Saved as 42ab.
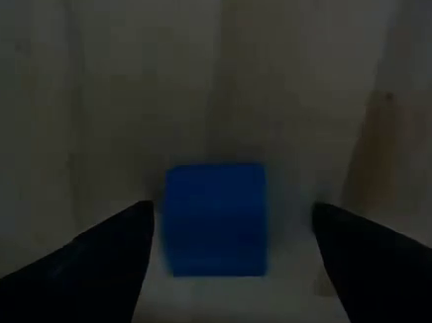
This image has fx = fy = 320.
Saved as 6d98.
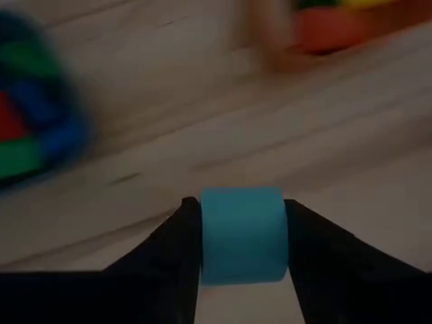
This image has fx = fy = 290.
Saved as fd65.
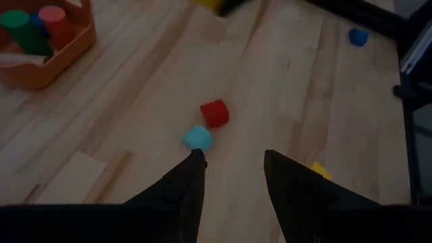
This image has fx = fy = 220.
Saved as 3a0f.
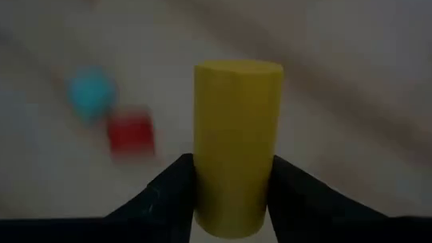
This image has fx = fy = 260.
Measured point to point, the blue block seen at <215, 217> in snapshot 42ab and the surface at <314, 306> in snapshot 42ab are six centimetres apart.
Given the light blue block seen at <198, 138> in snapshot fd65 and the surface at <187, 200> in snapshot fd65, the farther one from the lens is the light blue block seen at <198, 138> in snapshot fd65.
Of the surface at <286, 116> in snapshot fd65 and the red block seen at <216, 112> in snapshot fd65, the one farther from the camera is the surface at <286, 116> in snapshot fd65.
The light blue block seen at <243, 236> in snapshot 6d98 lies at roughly nine centimetres from the camera.
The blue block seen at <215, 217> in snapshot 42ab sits nine centimetres from the camera.
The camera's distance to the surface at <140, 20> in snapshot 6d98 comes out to twenty-five centimetres.
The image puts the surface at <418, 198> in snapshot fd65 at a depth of thirty-three centimetres.
